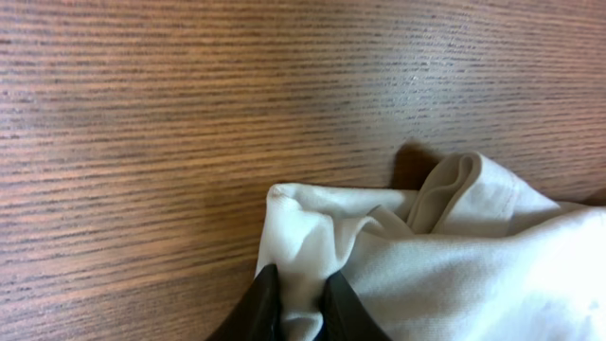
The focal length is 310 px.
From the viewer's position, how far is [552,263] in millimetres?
120

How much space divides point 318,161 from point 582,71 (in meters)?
0.137

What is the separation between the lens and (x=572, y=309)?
132 millimetres

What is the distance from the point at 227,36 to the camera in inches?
3.44

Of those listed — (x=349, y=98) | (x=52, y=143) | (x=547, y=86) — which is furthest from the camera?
(x=547, y=86)

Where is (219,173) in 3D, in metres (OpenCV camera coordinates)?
(-0.027, 0.001, 0.098)

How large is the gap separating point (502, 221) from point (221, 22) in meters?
0.116

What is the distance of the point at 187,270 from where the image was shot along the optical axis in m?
0.104

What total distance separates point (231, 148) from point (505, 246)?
9.9 cm

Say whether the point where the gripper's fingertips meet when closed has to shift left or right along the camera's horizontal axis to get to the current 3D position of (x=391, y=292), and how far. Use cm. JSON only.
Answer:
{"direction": "right", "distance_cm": 2.9}

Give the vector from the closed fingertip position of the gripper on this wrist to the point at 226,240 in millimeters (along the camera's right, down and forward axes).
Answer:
(-25, -10, 10)

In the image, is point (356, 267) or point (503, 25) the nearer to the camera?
point (356, 267)

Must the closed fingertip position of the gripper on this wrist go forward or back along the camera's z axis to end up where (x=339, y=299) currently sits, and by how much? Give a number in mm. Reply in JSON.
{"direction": "back", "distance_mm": 25}

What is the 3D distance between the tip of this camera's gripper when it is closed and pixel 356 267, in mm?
18

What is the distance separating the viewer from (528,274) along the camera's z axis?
113mm

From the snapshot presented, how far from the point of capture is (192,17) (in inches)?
3.25

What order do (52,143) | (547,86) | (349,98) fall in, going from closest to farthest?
(52,143) → (349,98) → (547,86)

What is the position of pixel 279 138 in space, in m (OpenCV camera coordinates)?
(-0.008, -0.011, 0.101)

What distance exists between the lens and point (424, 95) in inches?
4.54

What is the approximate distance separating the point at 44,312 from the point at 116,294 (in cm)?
1.9

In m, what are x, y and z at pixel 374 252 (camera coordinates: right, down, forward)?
(0.022, 0.025, 0.096)

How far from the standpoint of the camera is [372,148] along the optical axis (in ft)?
0.376

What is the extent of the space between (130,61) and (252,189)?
51mm

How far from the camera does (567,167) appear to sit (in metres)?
0.160

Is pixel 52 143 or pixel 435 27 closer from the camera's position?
pixel 52 143

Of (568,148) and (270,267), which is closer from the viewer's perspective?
(270,267)

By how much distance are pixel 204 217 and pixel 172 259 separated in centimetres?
1.7
